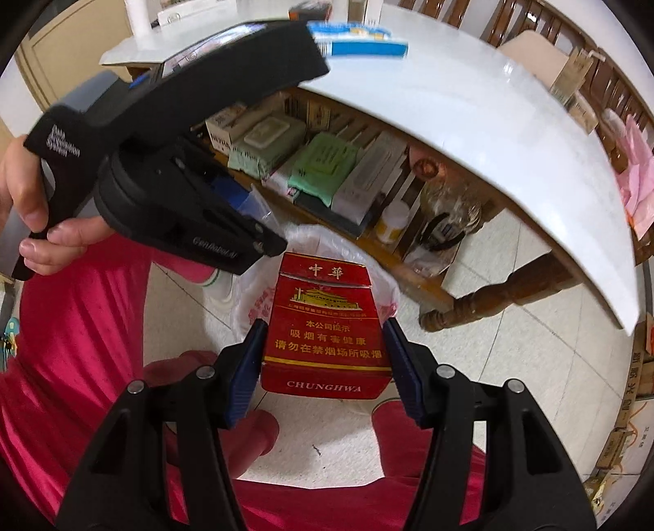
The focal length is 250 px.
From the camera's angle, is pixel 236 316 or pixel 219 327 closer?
pixel 236 316

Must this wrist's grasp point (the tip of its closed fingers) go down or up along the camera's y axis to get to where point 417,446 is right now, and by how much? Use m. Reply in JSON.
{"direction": "down", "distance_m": 0.196}

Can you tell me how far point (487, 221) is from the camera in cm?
59.6

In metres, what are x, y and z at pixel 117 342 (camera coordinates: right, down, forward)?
(-0.226, 0.087, 0.190)

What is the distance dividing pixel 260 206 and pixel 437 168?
0.510m

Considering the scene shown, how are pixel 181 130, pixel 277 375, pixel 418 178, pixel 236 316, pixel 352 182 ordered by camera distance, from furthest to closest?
pixel 418 178 > pixel 352 182 > pixel 236 316 > pixel 277 375 > pixel 181 130

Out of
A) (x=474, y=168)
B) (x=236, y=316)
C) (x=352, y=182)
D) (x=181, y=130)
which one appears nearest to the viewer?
(x=181, y=130)

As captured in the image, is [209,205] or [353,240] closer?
[209,205]

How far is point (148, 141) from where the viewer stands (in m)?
0.064

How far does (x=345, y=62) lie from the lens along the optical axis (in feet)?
0.535

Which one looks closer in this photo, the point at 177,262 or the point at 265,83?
the point at 265,83

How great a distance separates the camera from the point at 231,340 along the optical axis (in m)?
0.568

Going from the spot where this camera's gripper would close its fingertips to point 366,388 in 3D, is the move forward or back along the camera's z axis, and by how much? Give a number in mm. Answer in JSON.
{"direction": "back", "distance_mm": 32}

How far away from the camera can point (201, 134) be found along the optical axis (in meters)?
0.552

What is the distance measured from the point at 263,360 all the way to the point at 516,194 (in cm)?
17.7

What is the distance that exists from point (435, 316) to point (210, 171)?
52.7 centimetres

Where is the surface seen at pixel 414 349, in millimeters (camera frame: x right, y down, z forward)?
(33, 33, 89)

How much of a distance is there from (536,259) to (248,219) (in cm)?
34.6

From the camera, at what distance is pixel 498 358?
22.73 inches

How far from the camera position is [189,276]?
1.428ft

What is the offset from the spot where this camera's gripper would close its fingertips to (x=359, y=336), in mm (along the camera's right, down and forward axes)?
(14, -2, -18)

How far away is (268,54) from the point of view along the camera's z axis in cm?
6.3

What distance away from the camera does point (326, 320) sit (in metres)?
0.118

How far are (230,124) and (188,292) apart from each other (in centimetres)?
43.8

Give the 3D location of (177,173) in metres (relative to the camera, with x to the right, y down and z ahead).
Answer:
(-0.064, -0.038, 0.089)

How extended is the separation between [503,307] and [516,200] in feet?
0.899

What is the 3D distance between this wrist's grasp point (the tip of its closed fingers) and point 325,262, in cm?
4.7
